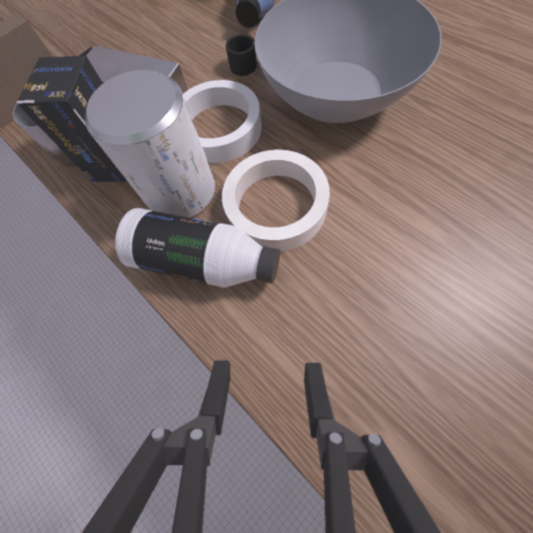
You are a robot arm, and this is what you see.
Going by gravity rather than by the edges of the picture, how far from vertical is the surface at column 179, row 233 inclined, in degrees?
88

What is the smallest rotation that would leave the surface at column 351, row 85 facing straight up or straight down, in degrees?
0

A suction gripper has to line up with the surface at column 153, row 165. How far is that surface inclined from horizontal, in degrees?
90

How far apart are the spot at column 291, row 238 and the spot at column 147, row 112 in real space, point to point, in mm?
145

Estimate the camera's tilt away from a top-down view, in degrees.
23

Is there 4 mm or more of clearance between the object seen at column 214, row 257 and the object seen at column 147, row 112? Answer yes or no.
Yes

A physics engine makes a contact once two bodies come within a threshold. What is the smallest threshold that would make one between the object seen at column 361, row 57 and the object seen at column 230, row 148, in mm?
21

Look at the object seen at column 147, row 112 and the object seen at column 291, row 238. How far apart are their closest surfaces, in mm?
16

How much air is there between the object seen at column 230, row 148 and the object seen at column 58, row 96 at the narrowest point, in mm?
44

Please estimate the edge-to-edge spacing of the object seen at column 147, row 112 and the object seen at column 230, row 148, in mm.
6

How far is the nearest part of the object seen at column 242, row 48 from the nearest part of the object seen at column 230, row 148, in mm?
40

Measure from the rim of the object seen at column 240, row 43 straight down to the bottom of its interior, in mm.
22

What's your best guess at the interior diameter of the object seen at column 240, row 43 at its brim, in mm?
30

